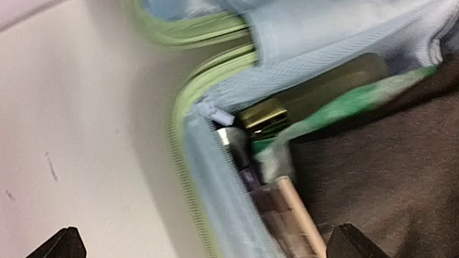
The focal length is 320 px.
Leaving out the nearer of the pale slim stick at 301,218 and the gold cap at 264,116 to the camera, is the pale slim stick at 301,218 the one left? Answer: No
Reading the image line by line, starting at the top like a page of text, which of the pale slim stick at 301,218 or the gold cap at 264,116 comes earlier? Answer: The gold cap
